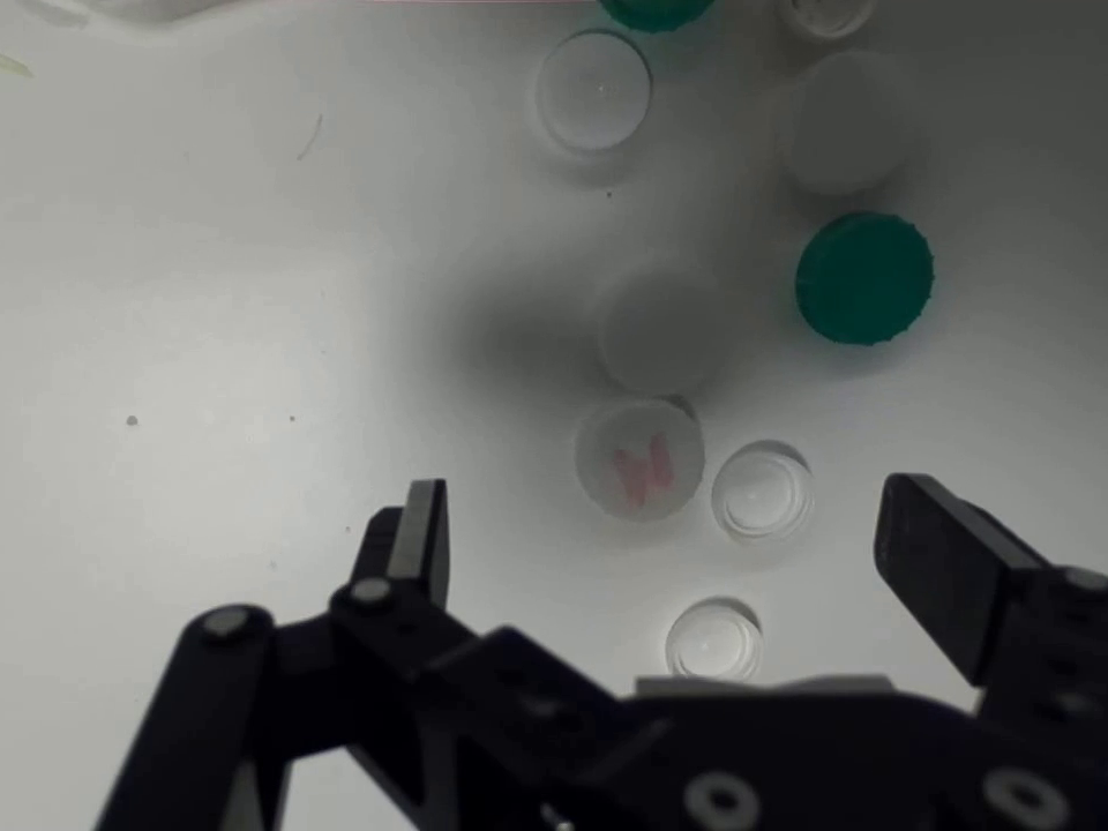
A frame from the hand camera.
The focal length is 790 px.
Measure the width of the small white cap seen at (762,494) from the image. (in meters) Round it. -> About 0.03m across.
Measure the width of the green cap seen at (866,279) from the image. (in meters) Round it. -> About 0.04m across.
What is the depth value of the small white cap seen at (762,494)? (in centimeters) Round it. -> Around 26cm.
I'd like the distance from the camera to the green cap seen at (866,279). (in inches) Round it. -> Depth: 9in.
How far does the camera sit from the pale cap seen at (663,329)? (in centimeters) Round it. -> 24cm.
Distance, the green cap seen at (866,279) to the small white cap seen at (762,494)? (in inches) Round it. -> Approximately 3in.
